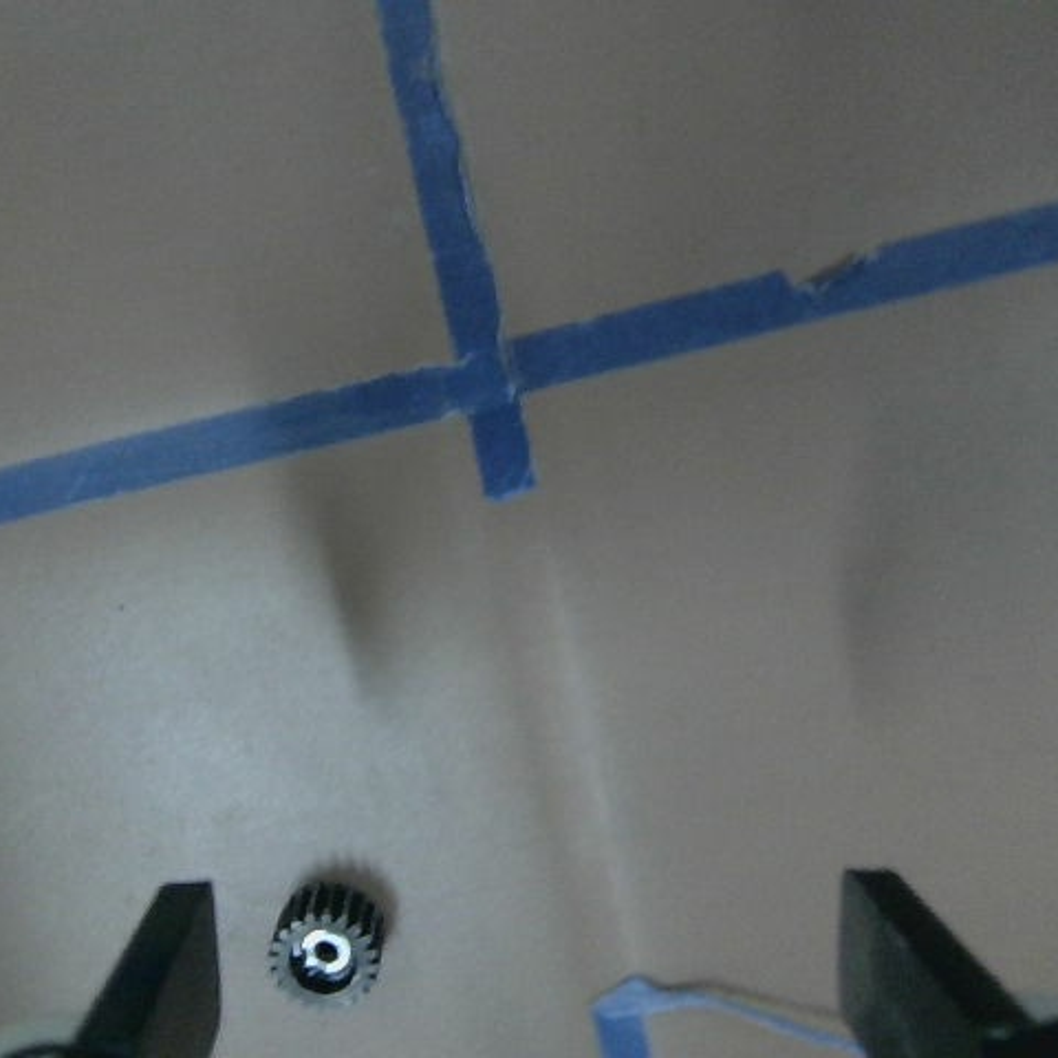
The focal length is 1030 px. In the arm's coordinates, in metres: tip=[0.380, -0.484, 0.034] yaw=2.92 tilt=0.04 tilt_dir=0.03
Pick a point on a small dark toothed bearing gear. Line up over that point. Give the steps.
Small dark toothed bearing gear: at (325, 948)
Where the gripper would land: (513, 799)
Offset right in the picture ≈ -0.037 m
Offset up in the picture ≈ -0.030 m
Picture right, in the arm's axes = (cos(yaw), sin(yaw)) = (cos(2.92), sin(2.92)) = (-0.976, 0.220)
Picture up, in the arm's axes = (-sin(yaw), cos(yaw)) = (-0.220, -0.976)
Move = offset right × picture right + offset up × picture up = -0.037 × (-0.976, 0.220) + (-0.030) × (-0.220, -0.976) = (0.043, 0.021) m
Goal = tip + move = (0.380, -0.484) + (0.043, 0.021) = (0.423, -0.463) m
Distance to move = √(0.043² + 0.021²) = 0.048 m
Lined up to begin with (within 0.02 m)? 0.048 ≥ 0.02, so no
